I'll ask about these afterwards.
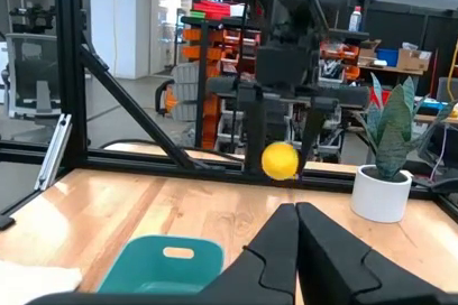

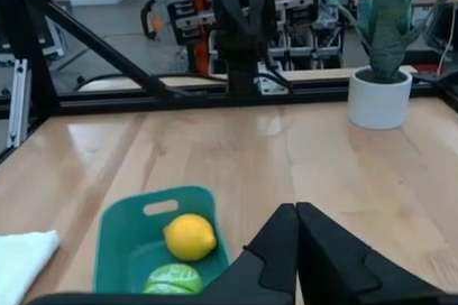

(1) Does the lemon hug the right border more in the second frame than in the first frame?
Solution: no
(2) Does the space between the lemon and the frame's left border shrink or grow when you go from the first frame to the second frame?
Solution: shrink
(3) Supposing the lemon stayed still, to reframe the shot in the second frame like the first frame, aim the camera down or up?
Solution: down
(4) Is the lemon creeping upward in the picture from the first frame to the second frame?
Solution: no
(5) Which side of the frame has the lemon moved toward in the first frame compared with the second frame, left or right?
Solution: right
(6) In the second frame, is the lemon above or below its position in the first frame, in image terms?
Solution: below
